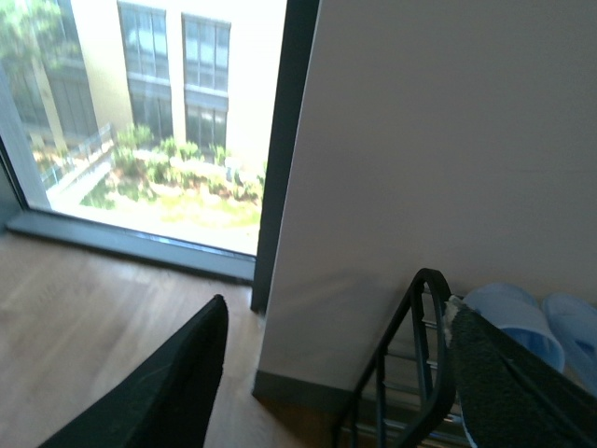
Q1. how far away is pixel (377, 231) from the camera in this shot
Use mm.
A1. ~469 mm.

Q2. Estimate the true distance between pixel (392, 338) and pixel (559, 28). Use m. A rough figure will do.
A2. ~0.42 m.

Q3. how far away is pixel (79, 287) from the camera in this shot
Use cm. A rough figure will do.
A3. ~98 cm.

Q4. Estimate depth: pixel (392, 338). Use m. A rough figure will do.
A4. ~0.55 m.

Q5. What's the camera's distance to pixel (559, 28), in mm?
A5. ~317 mm.

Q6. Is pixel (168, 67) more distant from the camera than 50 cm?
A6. Yes.

